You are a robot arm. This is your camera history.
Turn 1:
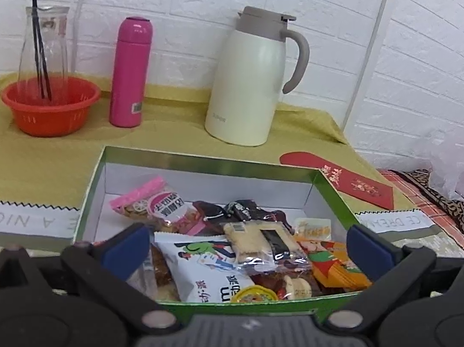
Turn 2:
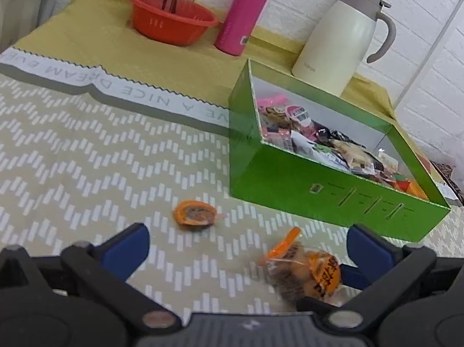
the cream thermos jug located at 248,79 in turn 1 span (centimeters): 25.7
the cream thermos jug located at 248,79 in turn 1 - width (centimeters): 14.9
